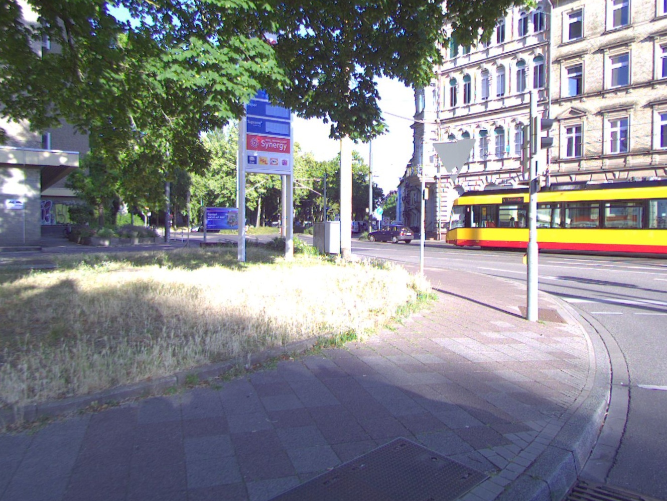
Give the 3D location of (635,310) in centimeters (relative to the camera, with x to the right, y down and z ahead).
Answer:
(522, 100, 874)

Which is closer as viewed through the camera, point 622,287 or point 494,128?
point 622,287

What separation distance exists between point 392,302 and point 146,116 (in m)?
5.62

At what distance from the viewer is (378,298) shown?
8062mm

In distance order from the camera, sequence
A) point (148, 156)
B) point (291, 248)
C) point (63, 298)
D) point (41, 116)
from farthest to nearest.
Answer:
point (291, 248), point (41, 116), point (148, 156), point (63, 298)

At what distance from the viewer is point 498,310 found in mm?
8221

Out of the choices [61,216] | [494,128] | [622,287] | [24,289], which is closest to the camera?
[24,289]

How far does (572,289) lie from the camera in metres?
11.5

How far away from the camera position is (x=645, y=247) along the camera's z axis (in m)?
21.7

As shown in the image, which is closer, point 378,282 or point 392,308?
point 392,308

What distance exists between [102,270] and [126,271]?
76 centimetres

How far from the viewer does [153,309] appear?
6.39m

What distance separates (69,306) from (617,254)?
22494 millimetres

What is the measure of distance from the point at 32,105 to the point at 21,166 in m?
12.6

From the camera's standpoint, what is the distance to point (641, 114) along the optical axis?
93.8ft

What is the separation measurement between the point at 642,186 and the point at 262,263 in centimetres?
1761

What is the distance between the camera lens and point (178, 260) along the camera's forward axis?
13.6m

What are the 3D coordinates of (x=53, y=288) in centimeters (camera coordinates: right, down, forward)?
(-449, 59, 797)

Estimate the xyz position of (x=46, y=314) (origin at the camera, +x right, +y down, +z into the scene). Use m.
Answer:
(-3.41, 0.73, 5.89)

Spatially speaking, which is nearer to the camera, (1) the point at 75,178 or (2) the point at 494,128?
(1) the point at 75,178

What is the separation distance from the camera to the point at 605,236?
22843 millimetres

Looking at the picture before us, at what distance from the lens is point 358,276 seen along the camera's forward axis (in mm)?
10496

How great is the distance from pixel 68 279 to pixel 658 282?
1324 centimetres
